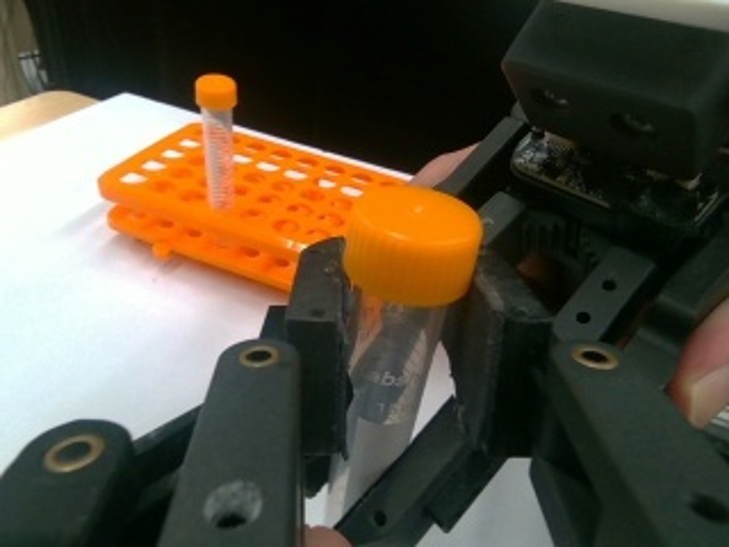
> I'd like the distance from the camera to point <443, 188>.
It's roughly 14.2 centimeters from the lens.
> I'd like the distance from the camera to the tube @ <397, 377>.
It's roughly 9.2 centimeters from the lens.
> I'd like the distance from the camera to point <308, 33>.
It's roughly 103.6 centimeters from the lens.
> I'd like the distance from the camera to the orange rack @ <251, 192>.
It's roughly 33.1 centimeters from the lens.
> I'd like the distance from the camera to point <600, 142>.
It's roughly 12.0 centimeters from the lens.
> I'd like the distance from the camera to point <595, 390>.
It's roughly 6.5 centimeters from the lens.
